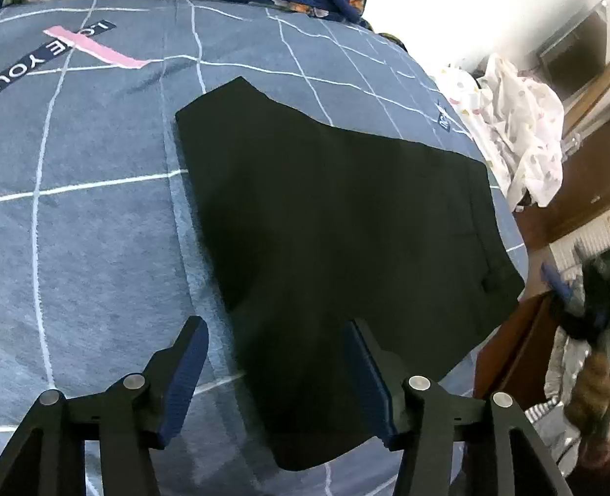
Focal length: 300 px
Prompt: Say the depth of the spot at pixel <365, 116>. Answer in cm.
Response: 33.0 centimetres

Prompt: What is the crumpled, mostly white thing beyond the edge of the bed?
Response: It looks like a bunched-up piece of light cloth.

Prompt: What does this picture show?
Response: A robot gripper's two jaws are above a bed where a dark piece of clothing is laid out, with more fabric and brown furniture off to the right.

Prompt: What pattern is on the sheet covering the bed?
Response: White grid lines

Prompt: Which of the white spotted cloth at <519, 132> and the grey-blue checked bedsheet at <28, 231> is at the greater distance from the camera?
Response: The white spotted cloth

Prompt: how much further back is the spot at pixel <203, 60> compared to the spot at pixel <194, 425>
Answer in cm.
Response: 10.5 centimetres

